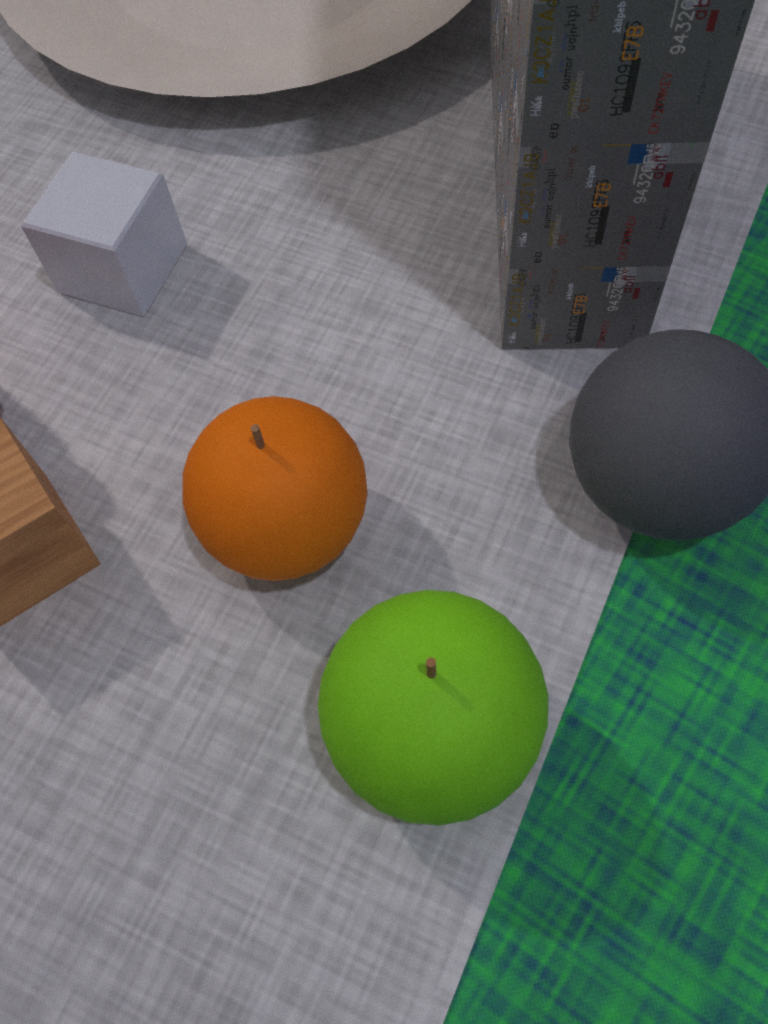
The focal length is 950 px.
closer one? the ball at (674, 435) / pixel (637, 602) The ball at (674, 435).
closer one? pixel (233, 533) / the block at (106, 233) Pixel (233, 533).
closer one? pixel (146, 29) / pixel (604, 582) Pixel (604, 582).
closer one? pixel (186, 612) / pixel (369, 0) Pixel (186, 612).
